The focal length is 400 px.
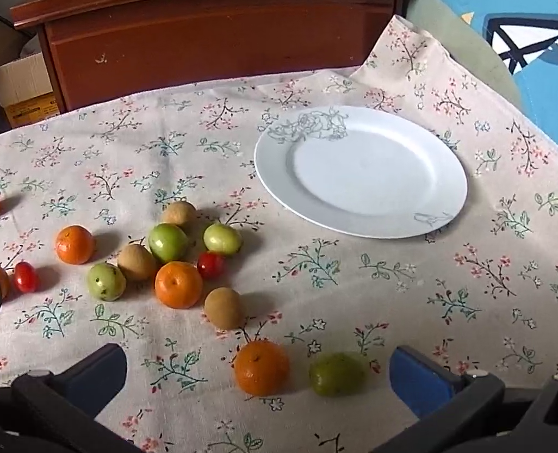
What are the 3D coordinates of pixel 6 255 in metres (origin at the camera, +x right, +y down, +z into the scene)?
(-0.245, 0.022, 0.306)

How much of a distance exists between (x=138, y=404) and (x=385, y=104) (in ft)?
1.396

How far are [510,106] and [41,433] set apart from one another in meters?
0.405

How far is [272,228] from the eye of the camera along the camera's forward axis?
0.331 meters

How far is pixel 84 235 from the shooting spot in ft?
0.970

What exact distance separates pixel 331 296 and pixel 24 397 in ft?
0.774

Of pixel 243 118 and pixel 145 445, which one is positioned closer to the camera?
pixel 145 445

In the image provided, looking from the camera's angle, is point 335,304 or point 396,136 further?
point 396,136

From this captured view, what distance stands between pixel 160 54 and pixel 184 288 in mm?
321

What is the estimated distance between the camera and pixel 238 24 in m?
0.442

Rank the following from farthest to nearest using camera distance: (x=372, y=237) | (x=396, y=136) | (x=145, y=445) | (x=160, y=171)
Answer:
(x=396, y=136) > (x=160, y=171) > (x=372, y=237) > (x=145, y=445)

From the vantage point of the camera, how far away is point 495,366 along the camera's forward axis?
0.240 m

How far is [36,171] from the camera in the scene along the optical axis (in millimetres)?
392

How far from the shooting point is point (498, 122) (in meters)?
0.347

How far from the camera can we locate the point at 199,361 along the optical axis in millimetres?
247

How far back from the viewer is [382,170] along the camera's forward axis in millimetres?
386

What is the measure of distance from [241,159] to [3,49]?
576 millimetres

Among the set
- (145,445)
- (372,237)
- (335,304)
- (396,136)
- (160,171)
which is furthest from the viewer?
(396,136)

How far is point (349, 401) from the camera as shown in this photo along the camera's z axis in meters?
0.228

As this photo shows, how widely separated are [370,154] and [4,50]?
67.2cm

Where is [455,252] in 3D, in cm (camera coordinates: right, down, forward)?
(14.8, 2.0, 31.6)

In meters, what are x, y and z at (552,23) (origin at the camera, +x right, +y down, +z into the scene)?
(0.234, -0.176, 0.254)

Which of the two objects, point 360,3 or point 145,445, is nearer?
point 145,445
